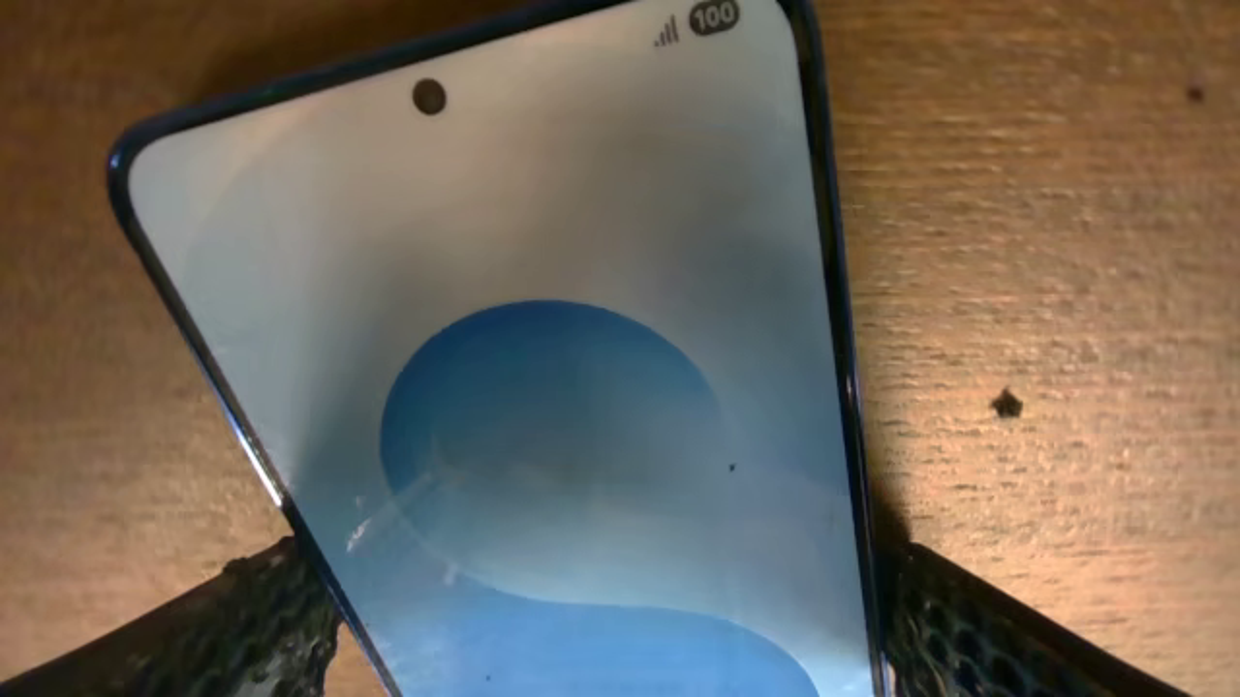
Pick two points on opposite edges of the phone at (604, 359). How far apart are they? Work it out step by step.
Actual span ≈ 7.7 cm
Edges: (221, 398), (849, 335)
Apparent span = √((849 - 221)² + (398 - 335)²) = 631 px
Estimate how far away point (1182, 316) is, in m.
0.081
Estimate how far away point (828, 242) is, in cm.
6.9
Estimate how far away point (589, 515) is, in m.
0.082
